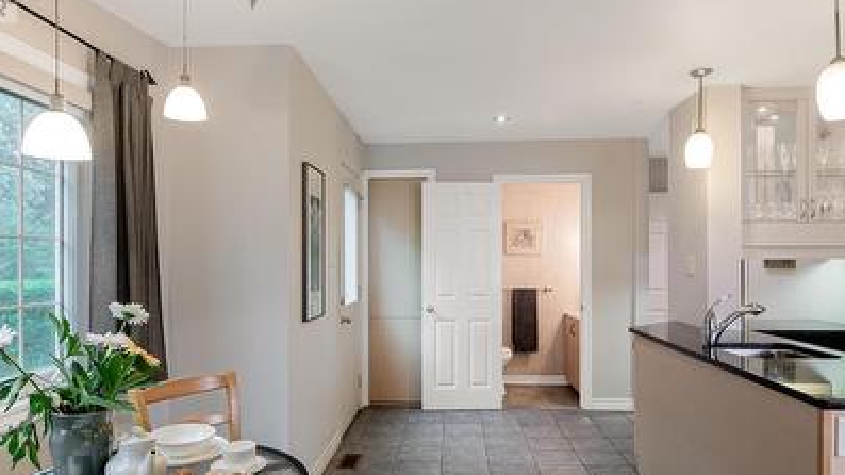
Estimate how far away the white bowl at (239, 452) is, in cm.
168.3
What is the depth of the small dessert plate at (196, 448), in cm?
176.3
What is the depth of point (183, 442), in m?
1.788
